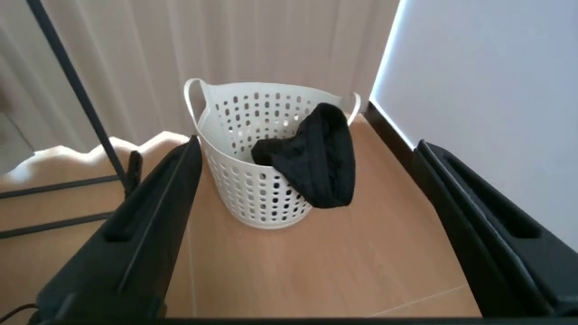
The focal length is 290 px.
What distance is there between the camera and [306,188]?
67.1cm

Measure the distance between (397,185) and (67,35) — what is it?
1187 millimetres

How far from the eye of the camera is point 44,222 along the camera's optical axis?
903 mm

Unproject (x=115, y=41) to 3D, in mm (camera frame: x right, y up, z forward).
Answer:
(-517, 363, 872)

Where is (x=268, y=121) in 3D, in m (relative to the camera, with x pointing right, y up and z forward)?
(-0.069, 0.148, 1.039)

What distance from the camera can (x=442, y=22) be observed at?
0.92m

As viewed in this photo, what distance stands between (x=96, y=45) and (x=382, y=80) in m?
1.04

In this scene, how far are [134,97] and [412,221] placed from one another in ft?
3.45

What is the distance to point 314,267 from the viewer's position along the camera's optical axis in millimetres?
868

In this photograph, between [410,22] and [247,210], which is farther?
[410,22]

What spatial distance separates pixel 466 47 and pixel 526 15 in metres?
0.17

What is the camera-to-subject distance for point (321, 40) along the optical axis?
1.08 m

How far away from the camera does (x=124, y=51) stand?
90.7 centimetres

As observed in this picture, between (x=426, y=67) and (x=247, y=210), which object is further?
(x=426, y=67)

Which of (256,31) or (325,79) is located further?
(325,79)

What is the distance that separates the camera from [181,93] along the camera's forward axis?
104.7 cm

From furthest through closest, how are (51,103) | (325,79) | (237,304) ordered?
(325,79) → (51,103) → (237,304)

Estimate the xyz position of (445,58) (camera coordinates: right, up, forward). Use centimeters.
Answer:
(49.6, 33.2, 92.7)

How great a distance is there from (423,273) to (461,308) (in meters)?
0.13

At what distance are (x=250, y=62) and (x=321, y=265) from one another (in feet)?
2.40

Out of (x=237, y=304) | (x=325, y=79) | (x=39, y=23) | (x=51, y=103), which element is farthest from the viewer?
(x=325, y=79)

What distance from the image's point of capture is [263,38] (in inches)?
39.95

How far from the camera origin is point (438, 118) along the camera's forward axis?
995mm
